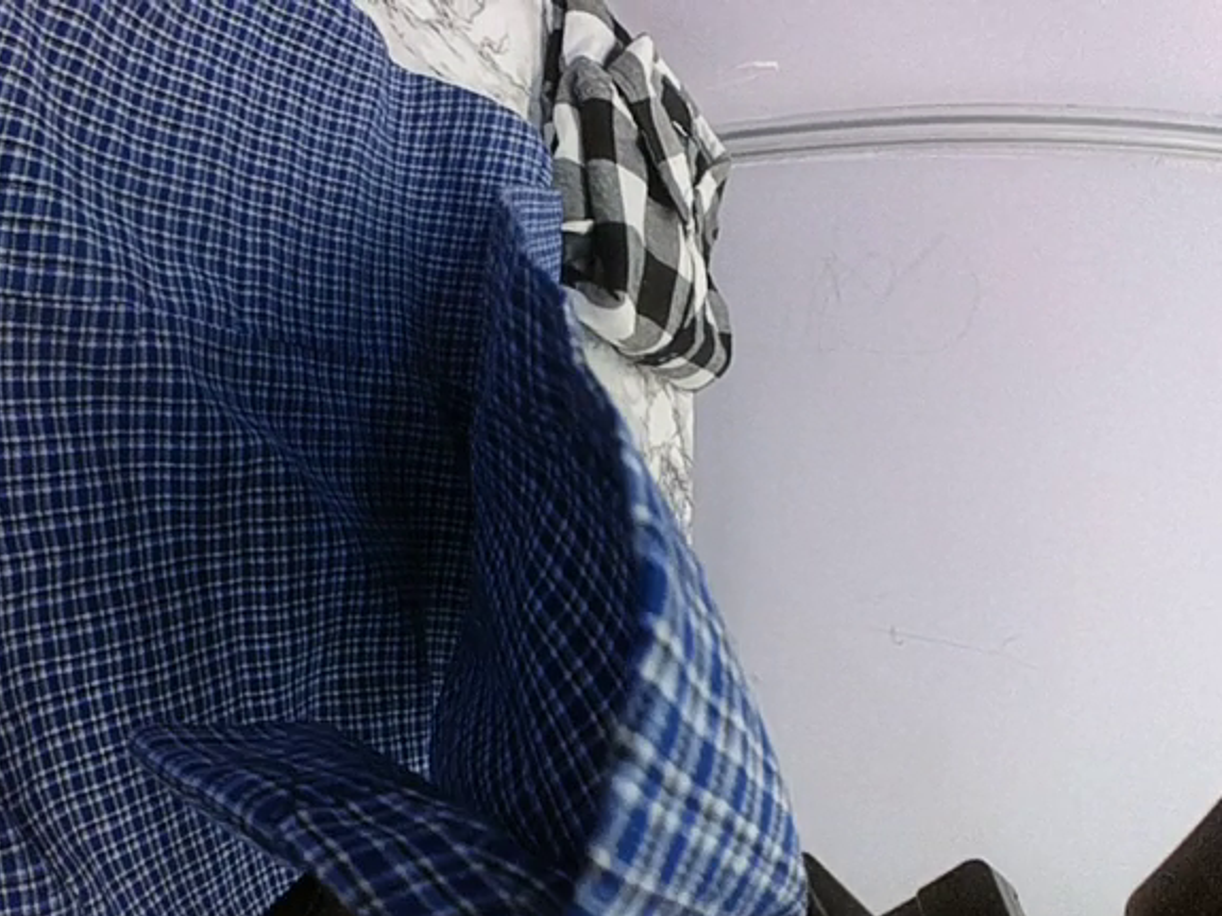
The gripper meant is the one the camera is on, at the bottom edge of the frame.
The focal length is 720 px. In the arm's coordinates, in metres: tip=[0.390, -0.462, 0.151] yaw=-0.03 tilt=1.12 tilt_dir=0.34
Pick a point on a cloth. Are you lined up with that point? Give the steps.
Cloth: pixel (260, 500)
Going straight down, the gripper lands at: (95, 712)
Offset right in the image ≈ 0.062 m
Offset up in the image ≈ 0.051 m
Image right, in the arm's axes = (cos(yaw), sin(yaw)) = (cos(-0.03), sin(-0.03)) = (1.000, -0.030)
Image up, in the arm's axes = (-sin(yaw), cos(yaw)) = (0.030, 1.000)
Move = offset right × image right + offset up × image up = 0.062 × (1.000, -0.030) + 0.051 × (0.030, 1.000) = (0.064, 0.049) m
Target = tip + move = (0.390, -0.462) + (0.064, 0.049) = (0.454, -0.413) m
Distance to move = √(0.064² + 0.049²) = 0.081 m
Lined up (within 0.02 m)? 0.081 ≥ 0.02, so no
